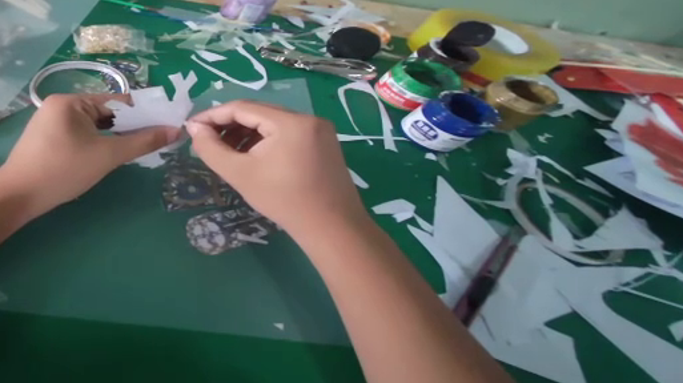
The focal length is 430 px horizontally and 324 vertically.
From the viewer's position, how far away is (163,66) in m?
0.371

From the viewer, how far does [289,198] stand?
0.827 feet

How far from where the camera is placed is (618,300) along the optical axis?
455 millimetres

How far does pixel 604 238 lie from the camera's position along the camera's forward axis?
1.599ft

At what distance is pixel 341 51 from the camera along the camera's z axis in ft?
1.610

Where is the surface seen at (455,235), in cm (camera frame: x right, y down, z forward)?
(7.7, 3.9, 41.6)

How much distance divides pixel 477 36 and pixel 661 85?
255 millimetres

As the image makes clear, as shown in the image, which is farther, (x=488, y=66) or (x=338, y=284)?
(x=488, y=66)

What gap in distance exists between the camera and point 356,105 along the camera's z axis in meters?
0.464

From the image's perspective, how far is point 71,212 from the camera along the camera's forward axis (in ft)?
0.864

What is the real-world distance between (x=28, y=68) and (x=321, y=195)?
274 millimetres

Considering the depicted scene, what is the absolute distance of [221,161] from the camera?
0.249 m

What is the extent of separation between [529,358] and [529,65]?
39.8 cm

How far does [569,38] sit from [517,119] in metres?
0.348

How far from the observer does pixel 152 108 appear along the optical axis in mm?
238

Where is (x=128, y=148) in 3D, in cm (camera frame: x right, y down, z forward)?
(-11.6, -2.7, 23.4)

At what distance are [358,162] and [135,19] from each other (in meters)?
0.291

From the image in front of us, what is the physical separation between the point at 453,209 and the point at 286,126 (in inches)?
8.83

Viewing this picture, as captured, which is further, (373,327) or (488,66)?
(488,66)

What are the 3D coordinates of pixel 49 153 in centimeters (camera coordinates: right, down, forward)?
(-15.0, -1.9, 20.2)
